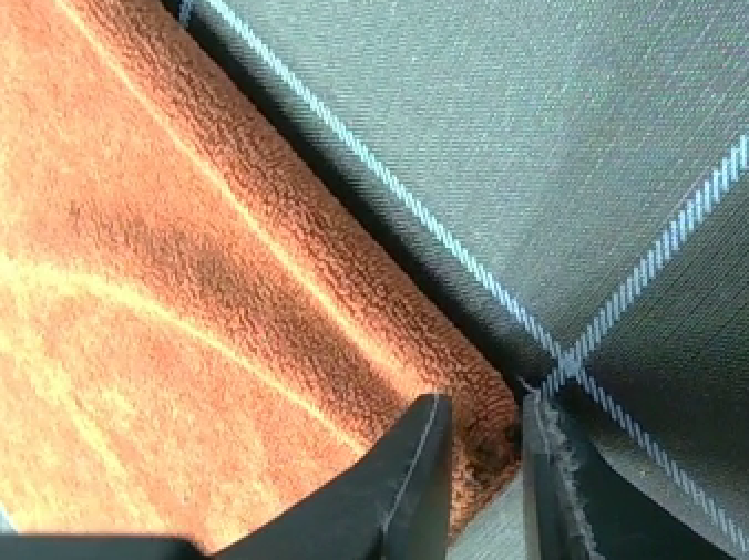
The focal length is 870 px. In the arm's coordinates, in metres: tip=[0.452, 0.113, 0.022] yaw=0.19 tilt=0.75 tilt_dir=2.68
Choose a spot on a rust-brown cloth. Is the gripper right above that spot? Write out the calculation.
Rust-brown cloth: pixel (134, 306)
Spot straight below the gripper: (489, 411)
Offset right in the picture ~ -0.116 m
Offset up in the picture ~ -0.013 m (measured in the arm's xy plane; from this camera angle, the point appears above the landing spot)
Picture right, in the arm's axes = (cos(yaw), sin(yaw)) = (cos(0.19), sin(0.19)) = (0.982, 0.189)
Picture up, in the arm's axes = (-sin(yaw), cos(yaw)) = (-0.189, 0.982)
Move = offset right * picture right + offset up * picture up = -0.116 * (0.982, 0.189) + (-0.013) * (-0.189, 0.982) = (-0.111, -0.035) m
Target = tip + move = (0.452, 0.113) + (-0.111, -0.035) = (0.341, 0.078) m
Distance to move = sqrt((-0.111)**2 + (-0.035)**2) = 0.116 m
Lined up (within 0.02 m)? 0.116 >= 0.02, so no
